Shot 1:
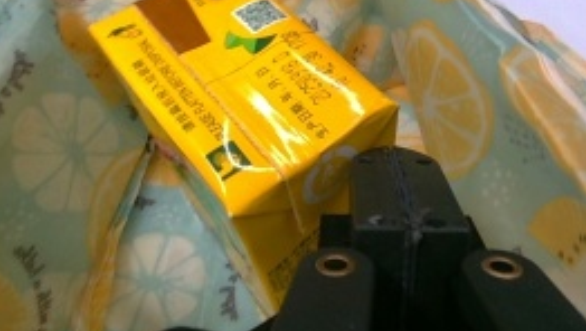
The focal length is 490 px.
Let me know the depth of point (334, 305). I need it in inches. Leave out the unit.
2.5

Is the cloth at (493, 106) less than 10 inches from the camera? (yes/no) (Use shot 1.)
yes

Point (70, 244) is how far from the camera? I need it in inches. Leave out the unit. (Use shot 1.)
7.1

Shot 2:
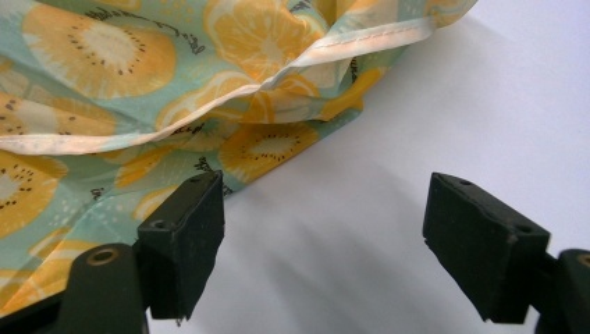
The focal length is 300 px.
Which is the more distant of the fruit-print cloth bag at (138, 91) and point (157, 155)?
point (157, 155)

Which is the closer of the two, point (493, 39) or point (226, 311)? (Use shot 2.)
point (226, 311)

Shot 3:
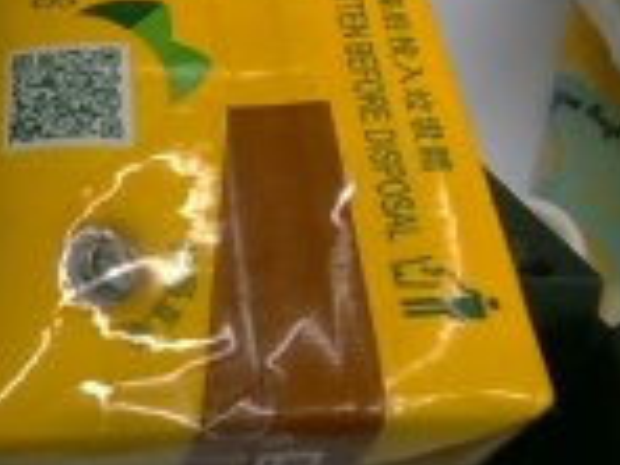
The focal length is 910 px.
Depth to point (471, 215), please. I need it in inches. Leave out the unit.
3.0

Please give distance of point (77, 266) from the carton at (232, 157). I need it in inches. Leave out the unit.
0.6

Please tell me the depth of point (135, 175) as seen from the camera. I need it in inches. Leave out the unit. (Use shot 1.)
8.3

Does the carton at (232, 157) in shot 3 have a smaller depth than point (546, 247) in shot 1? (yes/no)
yes

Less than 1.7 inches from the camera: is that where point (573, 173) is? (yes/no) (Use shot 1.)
no

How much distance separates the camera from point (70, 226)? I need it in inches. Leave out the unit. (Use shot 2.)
4.1

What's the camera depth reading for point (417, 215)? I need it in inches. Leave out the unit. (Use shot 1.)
3.1

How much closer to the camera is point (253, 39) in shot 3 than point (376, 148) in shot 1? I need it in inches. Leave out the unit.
1.3

